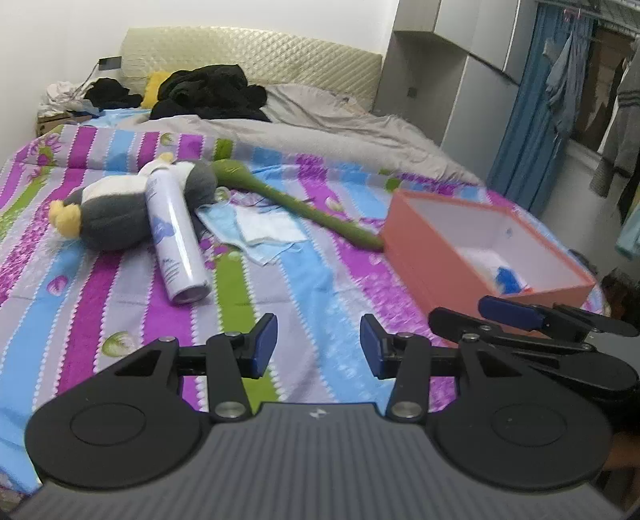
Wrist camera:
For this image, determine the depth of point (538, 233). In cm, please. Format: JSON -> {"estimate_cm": 53.9}
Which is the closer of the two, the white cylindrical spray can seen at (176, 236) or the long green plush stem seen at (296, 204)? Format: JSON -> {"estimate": "white cylindrical spray can"}
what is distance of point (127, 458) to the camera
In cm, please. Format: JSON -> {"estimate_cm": 3.7}
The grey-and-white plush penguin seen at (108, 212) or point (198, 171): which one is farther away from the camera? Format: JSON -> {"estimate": "point (198, 171)"}
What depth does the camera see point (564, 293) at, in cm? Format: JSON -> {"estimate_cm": 34.5}
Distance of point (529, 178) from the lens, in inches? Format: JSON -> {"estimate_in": 80.3}
